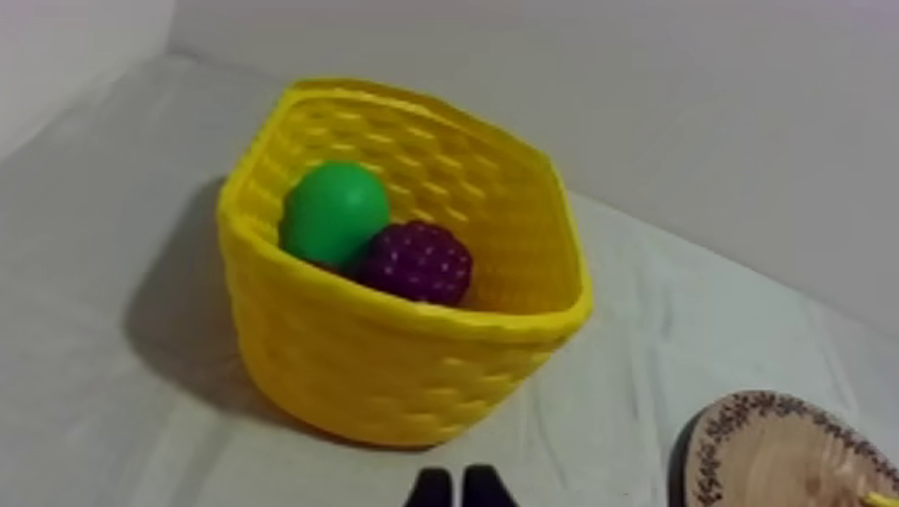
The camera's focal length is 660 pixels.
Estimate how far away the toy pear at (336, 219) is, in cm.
42.1
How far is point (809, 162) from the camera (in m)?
0.597
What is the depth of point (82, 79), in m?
0.493
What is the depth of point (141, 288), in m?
0.376
